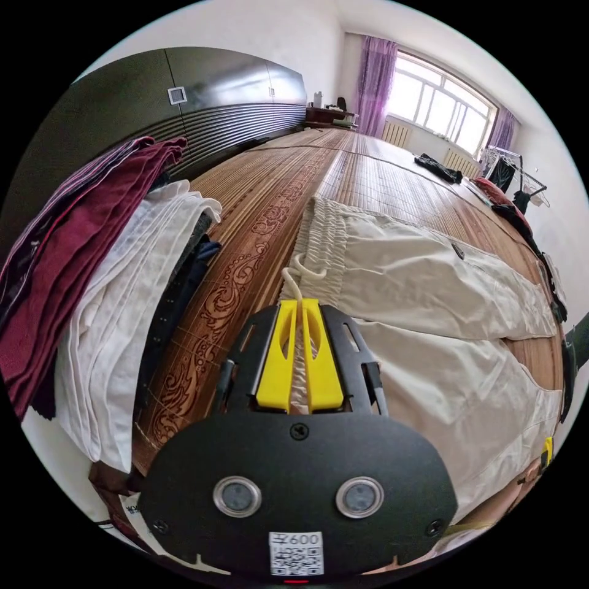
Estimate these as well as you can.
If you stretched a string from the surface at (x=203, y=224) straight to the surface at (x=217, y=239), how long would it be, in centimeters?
16.2 centimeters
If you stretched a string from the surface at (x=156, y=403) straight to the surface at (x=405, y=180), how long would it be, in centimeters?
117.0 centimeters
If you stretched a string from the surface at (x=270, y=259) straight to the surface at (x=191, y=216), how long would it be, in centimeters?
17.4 centimeters
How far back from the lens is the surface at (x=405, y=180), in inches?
25.3 inches
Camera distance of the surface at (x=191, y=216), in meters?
0.185 meters
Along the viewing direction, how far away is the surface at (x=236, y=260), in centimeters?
33.4 centimeters
